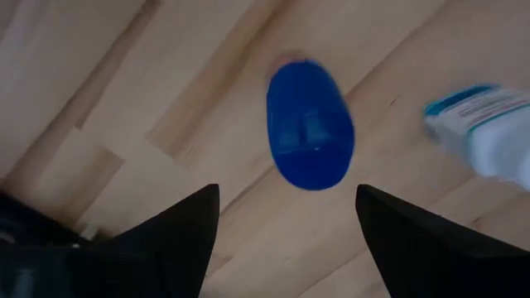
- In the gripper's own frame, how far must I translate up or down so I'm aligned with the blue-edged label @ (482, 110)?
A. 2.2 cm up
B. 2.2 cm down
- A
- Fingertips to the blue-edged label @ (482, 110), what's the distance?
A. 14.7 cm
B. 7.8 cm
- A
